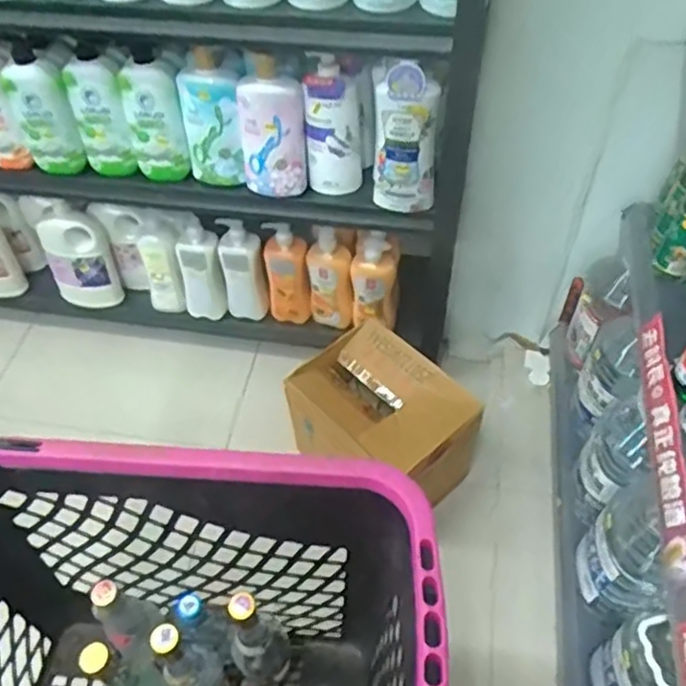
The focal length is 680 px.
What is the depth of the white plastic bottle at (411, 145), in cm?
115.0
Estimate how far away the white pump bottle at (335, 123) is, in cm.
120.5
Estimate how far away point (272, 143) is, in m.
1.171
